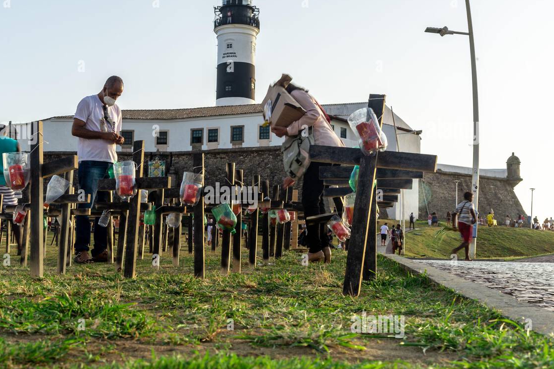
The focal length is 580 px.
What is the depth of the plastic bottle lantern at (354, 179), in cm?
497.7
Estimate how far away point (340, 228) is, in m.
5.89
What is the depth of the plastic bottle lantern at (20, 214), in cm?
671.1
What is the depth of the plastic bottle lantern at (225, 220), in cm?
610.5
